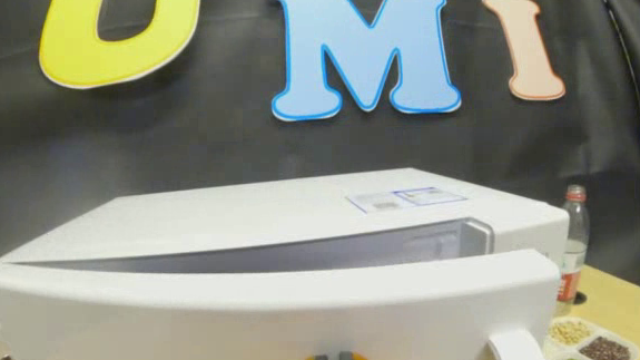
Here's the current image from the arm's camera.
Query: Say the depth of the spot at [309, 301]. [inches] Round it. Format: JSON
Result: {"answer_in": 5}
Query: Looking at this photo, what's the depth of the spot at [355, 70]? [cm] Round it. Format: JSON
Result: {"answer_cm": 59}
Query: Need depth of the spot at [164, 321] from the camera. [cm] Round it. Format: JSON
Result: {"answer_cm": 13}
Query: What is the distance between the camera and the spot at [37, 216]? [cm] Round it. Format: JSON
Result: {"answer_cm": 47}
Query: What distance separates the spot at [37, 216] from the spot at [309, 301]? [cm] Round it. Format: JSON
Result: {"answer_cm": 59}
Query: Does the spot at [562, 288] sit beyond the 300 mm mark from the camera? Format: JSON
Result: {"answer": true}
